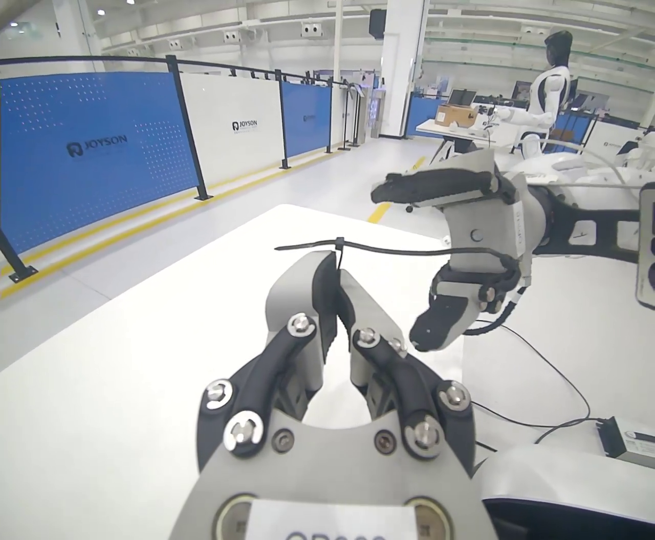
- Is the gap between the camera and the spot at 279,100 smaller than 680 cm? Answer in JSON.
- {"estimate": true}
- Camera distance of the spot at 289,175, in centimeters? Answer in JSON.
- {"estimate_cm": 342.3}
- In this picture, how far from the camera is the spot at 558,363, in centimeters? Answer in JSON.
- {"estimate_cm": 112.0}
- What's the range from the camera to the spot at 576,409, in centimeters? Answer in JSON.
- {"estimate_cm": 92.0}
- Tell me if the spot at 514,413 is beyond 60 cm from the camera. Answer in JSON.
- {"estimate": true}
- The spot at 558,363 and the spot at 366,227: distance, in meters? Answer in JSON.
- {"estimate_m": 1.218}
